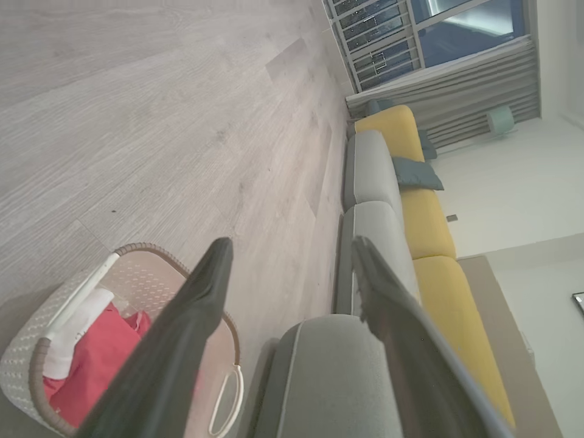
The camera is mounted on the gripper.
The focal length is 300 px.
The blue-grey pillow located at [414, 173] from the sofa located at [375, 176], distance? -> 0.92 m
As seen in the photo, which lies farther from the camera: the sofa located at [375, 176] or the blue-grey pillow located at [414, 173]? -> the blue-grey pillow
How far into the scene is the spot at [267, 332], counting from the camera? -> 0.92 m
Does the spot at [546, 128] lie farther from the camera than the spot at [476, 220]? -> yes
